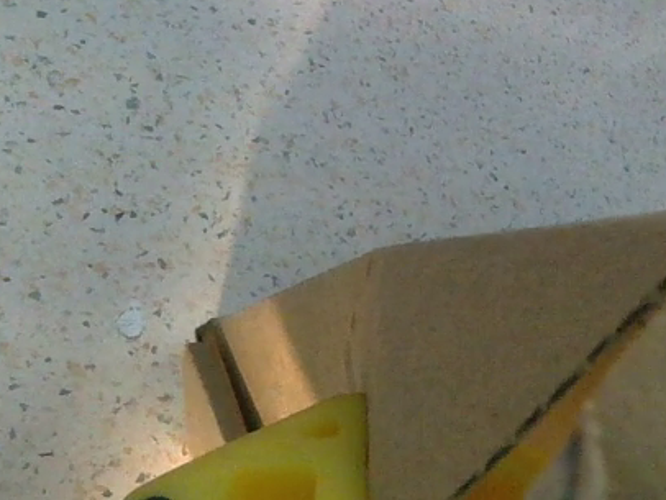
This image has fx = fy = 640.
In this picture, how far from the camera is point <268, 36>?
=> ~24.2 cm.
What distance separates point <112, 200> from the camera?
=> ~19.2 cm.
Okay, point <89, 266> versus point <602, 169>: which one's closer to the camera?
=> Point <89, 266>.
Nearer to camera: point <61, 161>, or point <333, 241>?
=> Point <61, 161>.
What's the distance from my viewpoint to point <182, 181>?
=> ~20.5 cm.
how far point <61, 161> from point <268, 36>
=> ~9.5 cm.
